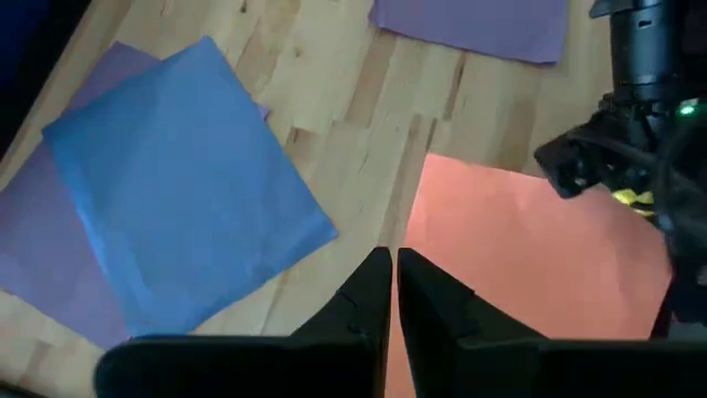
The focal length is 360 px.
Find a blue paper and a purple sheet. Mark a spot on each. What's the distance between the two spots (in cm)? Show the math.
Blue paper: at (202, 216), depth ≈ 39.3 cm
Purple sheet: at (512, 29), depth ≈ 43.6 cm
Gap in the image plane ≈ 42.6 cm
Depth gap = 43.6 - 39.3 = 4.3 cm
Distance = √(gap in the image plane² + depth gap²) = √(42.6² + 4.3²) = 42.8 cm
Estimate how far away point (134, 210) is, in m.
0.396
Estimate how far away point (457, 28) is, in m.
0.438
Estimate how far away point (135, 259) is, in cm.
38.3
